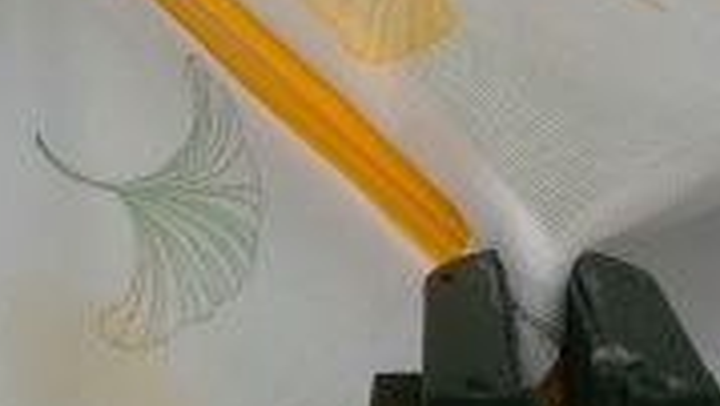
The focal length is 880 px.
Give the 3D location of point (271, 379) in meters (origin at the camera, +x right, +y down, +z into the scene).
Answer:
(-0.017, 0.034, 0.170)

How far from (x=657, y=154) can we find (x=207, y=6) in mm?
91

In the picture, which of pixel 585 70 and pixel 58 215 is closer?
pixel 585 70

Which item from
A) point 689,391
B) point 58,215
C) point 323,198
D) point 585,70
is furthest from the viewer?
point 58,215

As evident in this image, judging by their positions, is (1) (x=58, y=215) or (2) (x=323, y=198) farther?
(1) (x=58, y=215)

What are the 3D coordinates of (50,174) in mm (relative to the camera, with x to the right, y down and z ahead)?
(-68, -6, 208)

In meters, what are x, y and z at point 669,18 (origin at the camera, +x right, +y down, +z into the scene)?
(0.058, -0.035, 0.161)

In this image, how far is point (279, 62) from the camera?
15.5 cm

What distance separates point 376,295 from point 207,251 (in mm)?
40

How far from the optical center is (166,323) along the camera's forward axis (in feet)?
0.603

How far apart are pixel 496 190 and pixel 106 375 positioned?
4.26 inches

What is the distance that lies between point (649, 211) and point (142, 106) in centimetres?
12.8

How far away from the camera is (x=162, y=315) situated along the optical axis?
0.607 feet

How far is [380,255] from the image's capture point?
0.551 feet

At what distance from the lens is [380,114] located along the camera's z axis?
13.3 cm

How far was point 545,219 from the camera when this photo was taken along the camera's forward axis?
105 mm

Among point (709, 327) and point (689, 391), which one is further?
point (709, 327)

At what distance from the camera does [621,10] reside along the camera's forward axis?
6.32 inches

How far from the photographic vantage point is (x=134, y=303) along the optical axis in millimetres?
188

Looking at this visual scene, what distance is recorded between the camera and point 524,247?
0.340ft

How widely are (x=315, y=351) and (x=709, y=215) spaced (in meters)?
0.078

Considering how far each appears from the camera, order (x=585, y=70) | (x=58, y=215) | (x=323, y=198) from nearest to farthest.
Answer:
(x=585, y=70) < (x=323, y=198) < (x=58, y=215)

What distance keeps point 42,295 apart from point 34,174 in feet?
0.095
